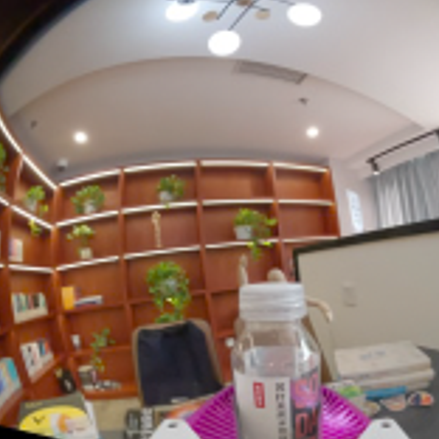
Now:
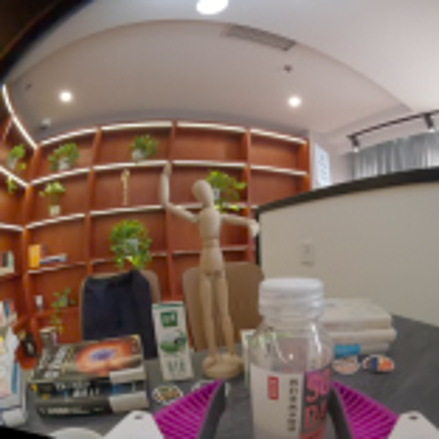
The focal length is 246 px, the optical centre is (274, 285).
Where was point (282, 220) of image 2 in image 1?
[321, 263]
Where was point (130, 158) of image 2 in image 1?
[159, 200]
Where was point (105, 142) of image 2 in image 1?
[130, 183]
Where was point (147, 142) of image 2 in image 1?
[174, 183]
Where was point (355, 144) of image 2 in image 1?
[375, 168]
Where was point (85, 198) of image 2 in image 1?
[117, 240]
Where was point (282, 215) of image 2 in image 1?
[321, 257]
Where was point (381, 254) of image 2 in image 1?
[417, 296]
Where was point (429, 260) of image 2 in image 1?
out of view
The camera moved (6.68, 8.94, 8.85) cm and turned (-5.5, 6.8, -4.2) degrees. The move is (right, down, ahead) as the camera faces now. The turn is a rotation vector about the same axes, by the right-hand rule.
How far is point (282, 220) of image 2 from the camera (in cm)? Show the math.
Match in image 1: (321, 263)
Lens distortion: small
Without the rotation = (321, 263) rotated by (5.5, -6.8, 4.2) degrees = (294, 242)
Parallax in y = 242 − 220 = 22 px
Pixels from centre = 242 − 285 = -43 px
Depth = (focal length × move down − pixels from centre × move ahead) ÷ parallax = (246 × 8.94 − (-43) × 8.85) ÷ 22 = (2199.24 − (-380.55)) ÷ 22 = 2579.79 ÷ 22 = 117.3 cm
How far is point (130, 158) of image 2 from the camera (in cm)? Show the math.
Match in image 1: (159, 200)
Lens distortion: too large to triangulate
Estimated depth ≈ 187.1 cm
